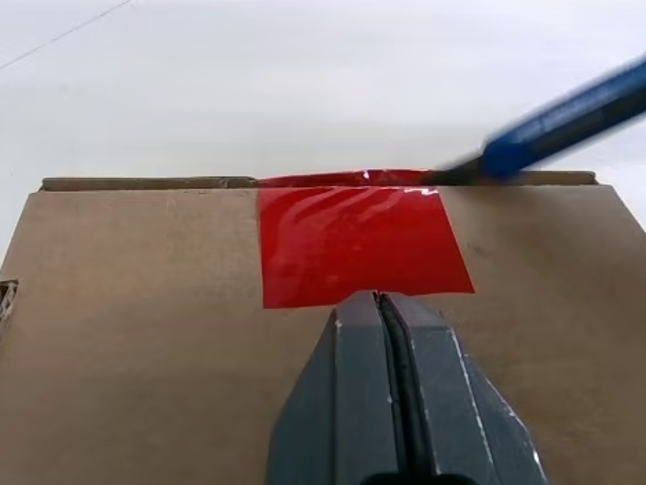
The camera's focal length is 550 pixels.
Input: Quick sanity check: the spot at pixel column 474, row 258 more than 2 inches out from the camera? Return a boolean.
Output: True
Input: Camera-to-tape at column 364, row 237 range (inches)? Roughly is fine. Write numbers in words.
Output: Five inches.
